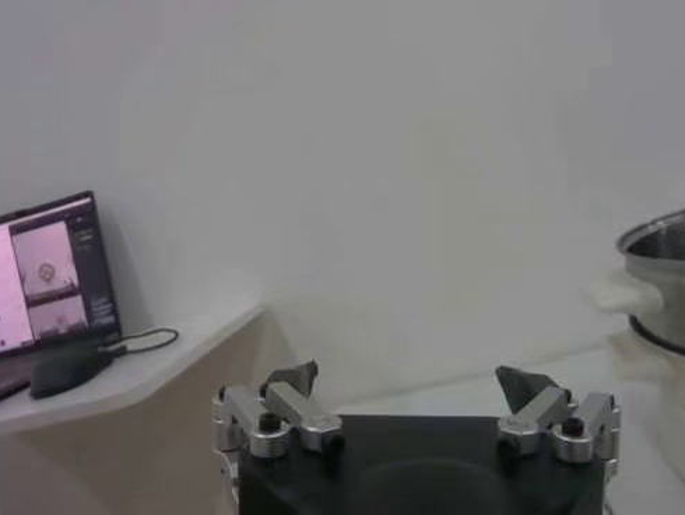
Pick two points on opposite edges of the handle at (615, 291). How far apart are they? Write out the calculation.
True size: about 5.8 cm
Opposite edges: (589, 291), (659, 291)
Size in pixels = 659 - 589 = 70 px
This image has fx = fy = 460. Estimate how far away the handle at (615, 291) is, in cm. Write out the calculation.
Distance = focal length * true size / size in pixels = 460 * 5.8 / 70 = 38.1 cm
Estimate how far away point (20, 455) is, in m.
0.90
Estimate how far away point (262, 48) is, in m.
0.72
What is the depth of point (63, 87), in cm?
76.8
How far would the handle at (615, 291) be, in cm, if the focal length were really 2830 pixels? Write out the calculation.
Distance = focal length * true size / size in pixels = 2830 * 5.8 / 70 = 234.5 cm
